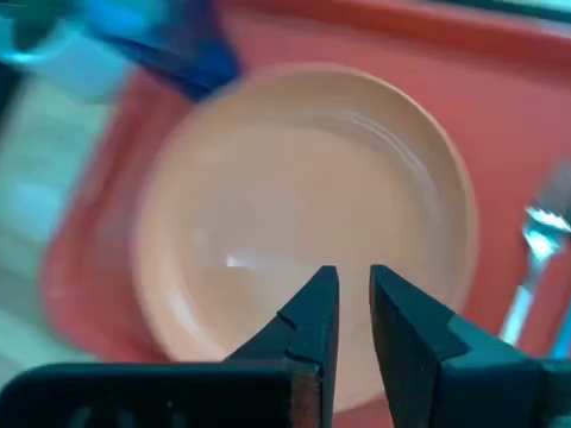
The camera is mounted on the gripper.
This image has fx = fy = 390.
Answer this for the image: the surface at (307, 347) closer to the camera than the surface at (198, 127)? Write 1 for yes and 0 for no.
1
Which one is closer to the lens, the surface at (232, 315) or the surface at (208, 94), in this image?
the surface at (232, 315)
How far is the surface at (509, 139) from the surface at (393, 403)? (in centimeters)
26 cm
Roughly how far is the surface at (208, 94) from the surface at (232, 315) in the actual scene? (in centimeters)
20 cm
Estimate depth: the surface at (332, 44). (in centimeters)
34 cm
